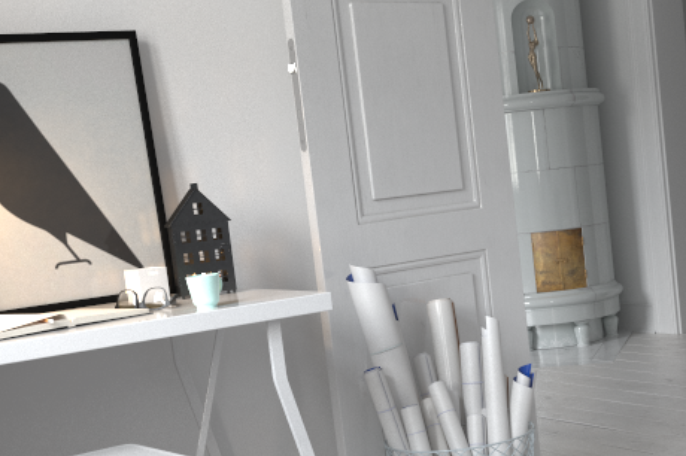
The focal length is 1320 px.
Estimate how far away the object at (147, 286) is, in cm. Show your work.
Opposite edges: (124, 286), (169, 286)
Real span ≈ 10.1 cm
Span in the image = 169 - 124 = 45 px
Depth = focal length × real span / span in the image = 1320 × 10.1 / 45 = 296.3 cm
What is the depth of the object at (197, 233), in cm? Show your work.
Opposite edges: (192, 183), (233, 292)
Real span ≈ 26.0 cm
Span in the image = √((233 - 192)² + (292 - 183)²) = 116 px
Depth = focal length × real span / span in the image = 1320 × 26.0 / 116 = 295.9 cm
